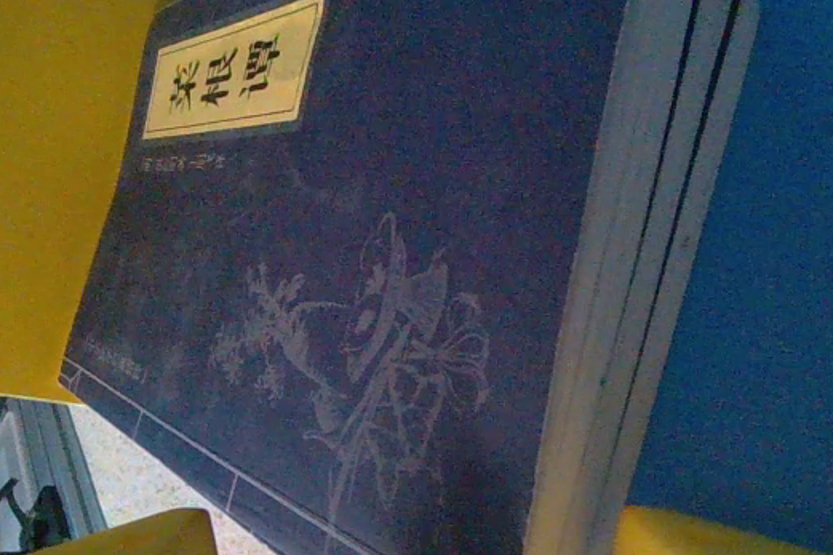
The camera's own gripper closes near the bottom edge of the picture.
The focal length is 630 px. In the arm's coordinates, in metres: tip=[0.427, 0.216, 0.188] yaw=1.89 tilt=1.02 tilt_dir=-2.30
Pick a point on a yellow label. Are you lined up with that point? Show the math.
Yellow label: pixel (232, 77)
Where the gripper would land if it went straight down: (420, 539)
Gap right in the image ≈ -0.051 m
Gap up in the image ≈ 0.111 m
Image right, in the arm's axes = (cos(yaw), sin(yaw)) = (cos(1.89), sin(1.89)) = (-0.314, 0.949)
Image up, in the arm's axes = (-sin(yaw), cos(yaw)) = (-0.949, -0.314)
Move = gap right × image right + gap up × image up = -0.051 × (-0.314, 0.949) + 0.111 × (-0.949, -0.314) = (-0.089, -0.083) m
New position = tip + move = (0.427, 0.216) + (-0.089, -0.083) = (0.338, 0.133) m
Distance to move = √((-0.089)² + (-0.083)²) = 0.122 m
Lined up (within 0.02 m)? 0.122 ≥ 0.02, so no
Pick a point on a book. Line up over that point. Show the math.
Book: pixel (381, 299)
Where the gripper would land if it went straight down: (420, 539)
Gap right in the image ≈ -0.005 m
Gap up in the image ≈ 0.040 m
Image right, in the arm's axes = (cos(yaw), sin(yaw)) = (cos(1.89), sin(1.89)) = (-0.314, 0.949)
Image up, in the arm's axes = (-sin(yaw), cos(yaw)) = (-0.949, -0.314)
Move = gap right × image right + gap up × image up = -0.005 × (-0.314, 0.949) + 0.040 × (-0.949, -0.314) = (-0.036, -0.017) m
New position = tip + move = (0.427, 0.216) + (-0.036, -0.017) = (0.391, 0.199) m
Distance to move = √((-0.036)² + (-0.017)²) = 0.040 m
Lined up before moving (within 0.02 m)? 0.040 ≥ 0.02, so no
